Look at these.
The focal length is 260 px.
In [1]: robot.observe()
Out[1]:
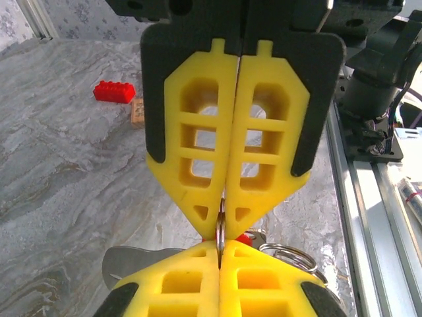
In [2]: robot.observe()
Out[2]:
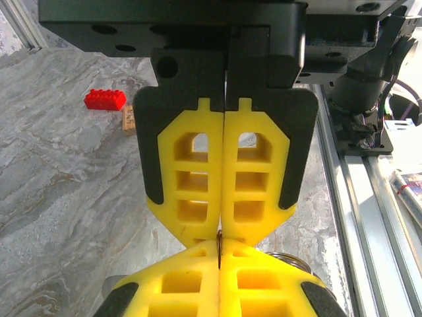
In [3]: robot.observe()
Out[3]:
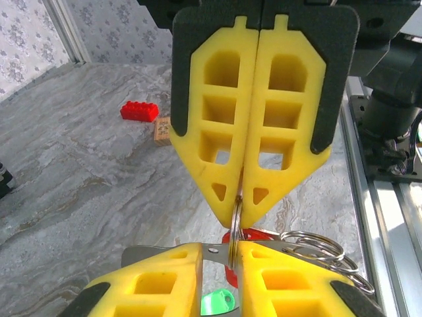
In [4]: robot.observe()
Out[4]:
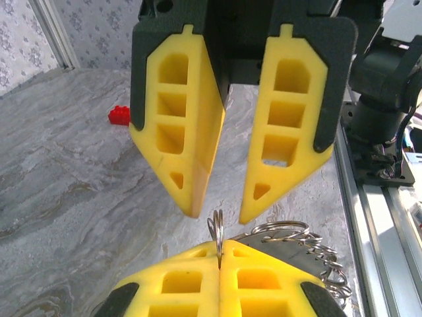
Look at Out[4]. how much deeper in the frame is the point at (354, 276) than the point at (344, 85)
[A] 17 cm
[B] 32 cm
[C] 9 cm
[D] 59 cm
[A] 17 cm
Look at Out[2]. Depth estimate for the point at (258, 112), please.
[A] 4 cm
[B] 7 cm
[B] 7 cm
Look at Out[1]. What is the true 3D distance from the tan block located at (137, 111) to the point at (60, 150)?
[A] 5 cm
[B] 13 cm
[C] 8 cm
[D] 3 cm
[B] 13 cm
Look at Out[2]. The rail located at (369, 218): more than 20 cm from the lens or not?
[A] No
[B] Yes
[B] Yes
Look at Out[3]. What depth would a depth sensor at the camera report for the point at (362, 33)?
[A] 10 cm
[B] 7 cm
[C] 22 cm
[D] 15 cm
[A] 10 cm
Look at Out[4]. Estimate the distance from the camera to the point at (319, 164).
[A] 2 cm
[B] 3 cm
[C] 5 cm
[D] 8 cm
[D] 8 cm
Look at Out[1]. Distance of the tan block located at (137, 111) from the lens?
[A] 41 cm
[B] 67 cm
[A] 41 cm
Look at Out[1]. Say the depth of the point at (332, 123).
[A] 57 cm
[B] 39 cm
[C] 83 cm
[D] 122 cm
[B] 39 cm
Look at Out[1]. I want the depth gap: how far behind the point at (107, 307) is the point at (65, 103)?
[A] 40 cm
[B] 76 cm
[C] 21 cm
[A] 40 cm
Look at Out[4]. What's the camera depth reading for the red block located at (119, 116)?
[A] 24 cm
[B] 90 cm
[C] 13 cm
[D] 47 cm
[D] 47 cm
